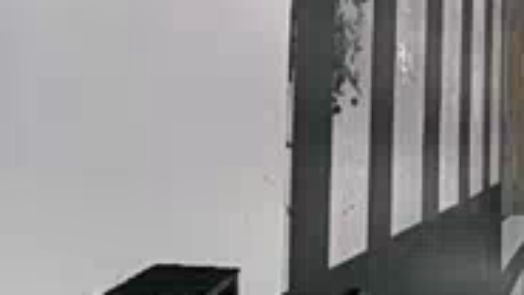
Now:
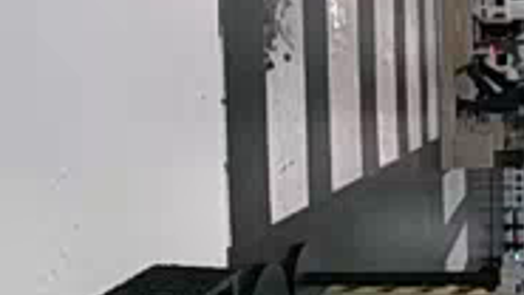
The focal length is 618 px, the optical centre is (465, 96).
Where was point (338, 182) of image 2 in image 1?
[397, 227]
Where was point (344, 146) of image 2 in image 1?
[405, 190]
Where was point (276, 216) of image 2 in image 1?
[333, 261]
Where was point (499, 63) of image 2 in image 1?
out of view
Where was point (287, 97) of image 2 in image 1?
[352, 142]
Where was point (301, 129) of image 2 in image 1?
[364, 173]
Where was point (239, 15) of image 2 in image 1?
[310, 60]
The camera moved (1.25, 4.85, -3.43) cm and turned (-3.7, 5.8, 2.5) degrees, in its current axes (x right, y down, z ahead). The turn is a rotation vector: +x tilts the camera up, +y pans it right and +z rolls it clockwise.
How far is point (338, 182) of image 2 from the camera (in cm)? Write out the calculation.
Match in image 1: (397, 227)
Lens distortion: small
Without the rotation = (397, 227) rotated by (3.7, -5.8, -2.5) degrees = (339, 192)
Parallax in y = 192 - 182 = 10 px
Pixels from centre = 192 - 96 = 96 px
Depth = (focal length * move down - pixels from centre * move ahead) / parallax = (618 * 4.85 - 96 * (-3.43)) / 10 = (2997.3 - (-329.28)) / 10 = 3326.58 / 10 = 332.7 cm
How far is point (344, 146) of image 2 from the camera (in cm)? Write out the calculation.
Match in image 1: (405, 190)
Lens distortion: small
Without the rotation = (405, 190) rotated by (3.7, -5.8, -2.5) degrees = (345, 154)
Parallax in y = 154 - 146 = 8 px, too small to triangulate
Depth: about 339.8 cm
